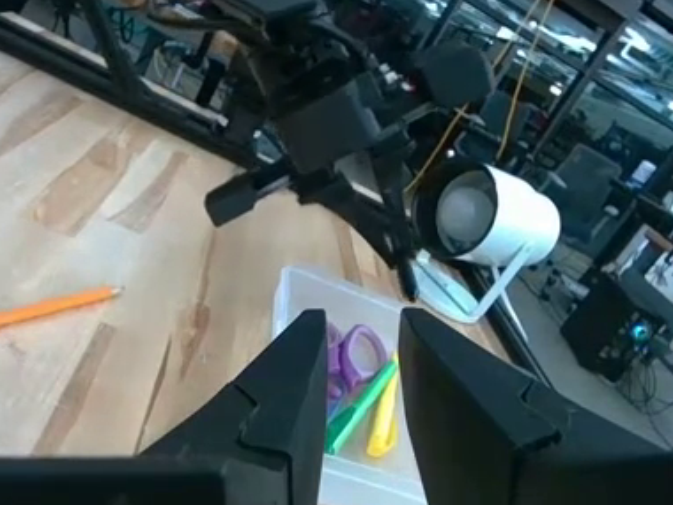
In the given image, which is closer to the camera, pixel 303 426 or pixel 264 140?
pixel 303 426

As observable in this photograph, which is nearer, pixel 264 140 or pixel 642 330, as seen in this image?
pixel 264 140

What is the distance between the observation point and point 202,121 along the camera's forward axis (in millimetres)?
745

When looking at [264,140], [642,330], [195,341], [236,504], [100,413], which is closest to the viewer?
[236,504]

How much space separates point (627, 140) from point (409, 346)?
16.347 ft

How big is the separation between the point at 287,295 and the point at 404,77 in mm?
200

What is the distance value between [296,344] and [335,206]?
10.45 inches

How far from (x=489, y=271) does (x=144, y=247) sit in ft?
1.327

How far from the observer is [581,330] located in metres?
3.536

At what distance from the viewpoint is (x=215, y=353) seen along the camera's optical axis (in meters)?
0.385

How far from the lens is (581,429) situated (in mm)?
65

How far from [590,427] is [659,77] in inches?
203.19

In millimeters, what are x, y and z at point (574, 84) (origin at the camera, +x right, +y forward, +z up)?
(1819, 4404, 1289)

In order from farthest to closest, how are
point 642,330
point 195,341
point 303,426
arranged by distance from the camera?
point 642,330 > point 195,341 > point 303,426

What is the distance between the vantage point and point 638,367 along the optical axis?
11.213 feet

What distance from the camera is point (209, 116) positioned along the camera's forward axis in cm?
75.5

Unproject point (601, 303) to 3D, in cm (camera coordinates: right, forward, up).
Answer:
(159.1, 349.1, -30.8)

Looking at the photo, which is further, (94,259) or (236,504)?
(94,259)

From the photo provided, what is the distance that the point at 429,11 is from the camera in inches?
166.33

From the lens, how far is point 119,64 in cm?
68.3

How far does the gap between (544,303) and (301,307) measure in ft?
12.320

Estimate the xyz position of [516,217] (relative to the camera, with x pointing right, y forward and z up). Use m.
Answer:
(0.183, 0.591, 0.036)

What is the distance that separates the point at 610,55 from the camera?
14.296 feet
